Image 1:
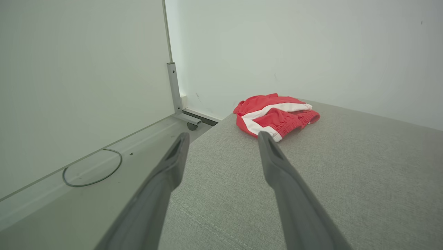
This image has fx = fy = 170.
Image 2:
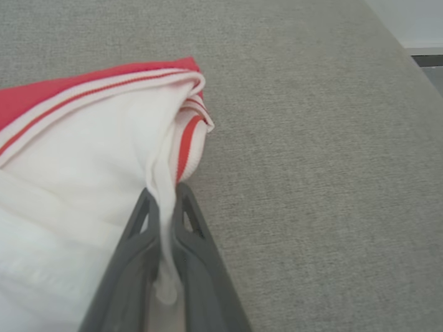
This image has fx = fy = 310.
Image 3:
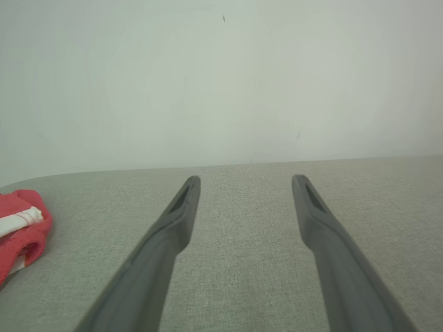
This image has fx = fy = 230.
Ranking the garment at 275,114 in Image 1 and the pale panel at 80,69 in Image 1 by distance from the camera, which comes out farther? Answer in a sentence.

From the camera's viewpoint, the farther of the garment at 275,114 in Image 1 and the pale panel at 80,69 in Image 1 is the pale panel.

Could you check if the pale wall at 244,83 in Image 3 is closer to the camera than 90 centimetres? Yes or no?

Yes.

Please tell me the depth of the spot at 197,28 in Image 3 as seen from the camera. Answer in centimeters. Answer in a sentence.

As far as I can tell, the spot at 197,28 in Image 3 is 44.7 centimetres from the camera.

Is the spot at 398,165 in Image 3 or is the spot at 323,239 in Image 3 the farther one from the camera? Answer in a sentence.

Measured from the camera, the farther of the spot at 398,165 in Image 3 and the spot at 323,239 in Image 3 is the spot at 398,165 in Image 3.

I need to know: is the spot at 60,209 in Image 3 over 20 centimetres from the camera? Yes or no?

Yes.

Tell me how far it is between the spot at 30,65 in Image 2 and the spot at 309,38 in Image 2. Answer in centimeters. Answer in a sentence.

The direct distance between the spot at 30,65 in Image 2 and the spot at 309,38 in Image 2 works out to 19.5 centimetres.

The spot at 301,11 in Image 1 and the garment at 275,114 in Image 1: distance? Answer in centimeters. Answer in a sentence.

In the real scene, the spot at 301,11 in Image 1 and the garment at 275,114 in Image 1 are separated by 48.7 centimetres, point to point.

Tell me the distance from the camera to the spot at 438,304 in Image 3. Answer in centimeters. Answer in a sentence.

The z-distance from the camera to the spot at 438,304 in Image 3 is 14.7 centimetres.

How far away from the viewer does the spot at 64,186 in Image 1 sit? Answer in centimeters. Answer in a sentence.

The distance from the camera to the spot at 64,186 in Image 1 is 65.6 centimetres.

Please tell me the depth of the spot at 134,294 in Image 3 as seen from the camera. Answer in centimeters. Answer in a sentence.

From the lens, the spot at 134,294 in Image 3 is about 5.6 centimetres away.

